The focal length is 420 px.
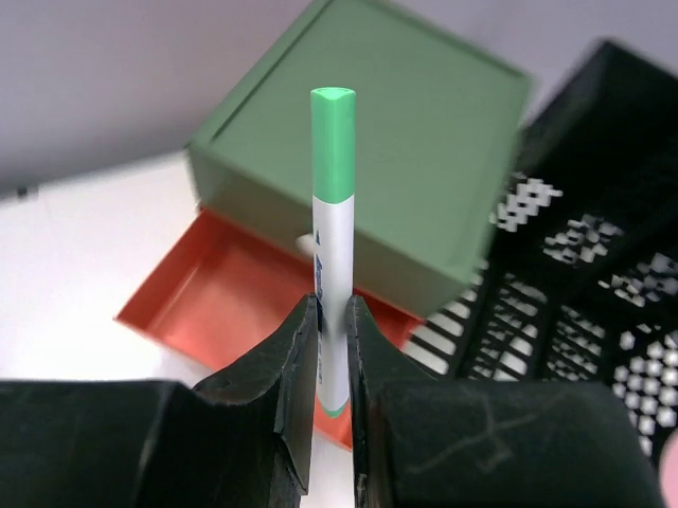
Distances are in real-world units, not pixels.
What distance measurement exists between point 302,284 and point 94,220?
24.1 cm

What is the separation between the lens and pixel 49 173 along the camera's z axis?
45.7 centimetres

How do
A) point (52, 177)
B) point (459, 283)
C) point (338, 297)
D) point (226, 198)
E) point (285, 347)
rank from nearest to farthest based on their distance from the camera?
point (285, 347), point (338, 297), point (459, 283), point (226, 198), point (52, 177)

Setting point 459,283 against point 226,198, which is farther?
point 226,198

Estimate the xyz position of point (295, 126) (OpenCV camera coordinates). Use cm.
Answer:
(-3.3, -7.8, 25.8)

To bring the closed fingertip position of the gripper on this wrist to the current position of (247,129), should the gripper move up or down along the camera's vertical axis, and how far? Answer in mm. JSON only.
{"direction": "up", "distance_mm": 92}

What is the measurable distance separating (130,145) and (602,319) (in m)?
0.595

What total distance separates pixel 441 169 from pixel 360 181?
5.6cm

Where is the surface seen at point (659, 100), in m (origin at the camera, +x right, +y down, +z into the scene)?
(0.225, -0.110, 0.297)

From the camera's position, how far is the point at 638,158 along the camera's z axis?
0.332 m

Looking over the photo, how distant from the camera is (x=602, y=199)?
1.234 feet

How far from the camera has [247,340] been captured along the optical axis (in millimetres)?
337

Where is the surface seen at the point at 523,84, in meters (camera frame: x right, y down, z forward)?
(0.136, -0.130, 0.319)

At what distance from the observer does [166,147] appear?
1.692 ft

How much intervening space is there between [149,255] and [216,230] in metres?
0.122

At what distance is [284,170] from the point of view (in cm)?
24.2

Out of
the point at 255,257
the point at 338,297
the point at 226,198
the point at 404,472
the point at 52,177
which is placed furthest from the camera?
the point at 52,177

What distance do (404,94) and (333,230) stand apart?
0.662 feet

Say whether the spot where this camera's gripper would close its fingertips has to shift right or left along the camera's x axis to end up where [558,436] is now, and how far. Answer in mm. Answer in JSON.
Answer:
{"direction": "right", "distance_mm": 21}

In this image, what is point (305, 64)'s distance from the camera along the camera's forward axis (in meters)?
0.281

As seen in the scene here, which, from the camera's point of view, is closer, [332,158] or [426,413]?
[426,413]

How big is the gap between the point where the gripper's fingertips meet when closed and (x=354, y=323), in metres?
0.038

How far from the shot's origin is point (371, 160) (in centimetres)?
25.9

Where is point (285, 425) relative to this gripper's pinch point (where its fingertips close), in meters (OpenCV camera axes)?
(-0.006, 0.013, -0.075)

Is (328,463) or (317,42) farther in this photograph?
(328,463)

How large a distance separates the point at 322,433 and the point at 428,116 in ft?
0.800

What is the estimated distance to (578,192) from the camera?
0.384 meters
